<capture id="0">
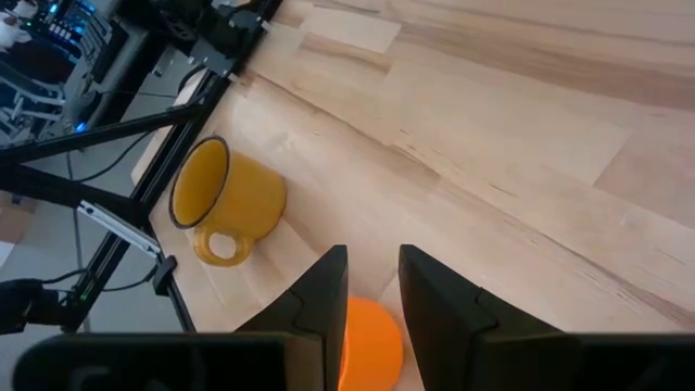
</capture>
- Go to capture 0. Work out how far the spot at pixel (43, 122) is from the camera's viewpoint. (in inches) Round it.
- About 138 in
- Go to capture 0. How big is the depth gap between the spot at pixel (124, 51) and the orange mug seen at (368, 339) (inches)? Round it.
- About 27 in
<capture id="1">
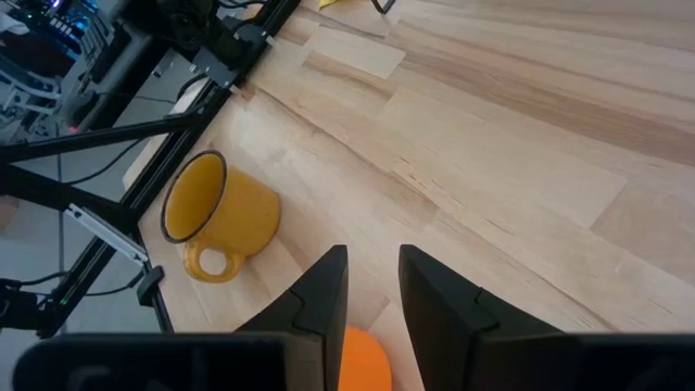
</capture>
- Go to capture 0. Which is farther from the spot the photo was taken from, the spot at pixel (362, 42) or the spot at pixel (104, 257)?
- The spot at pixel (104, 257)
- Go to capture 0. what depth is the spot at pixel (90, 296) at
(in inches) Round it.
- About 27 in
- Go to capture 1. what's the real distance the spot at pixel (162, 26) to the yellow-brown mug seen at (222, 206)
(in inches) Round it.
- About 15 in
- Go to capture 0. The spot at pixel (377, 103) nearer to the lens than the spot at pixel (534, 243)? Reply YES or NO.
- NO
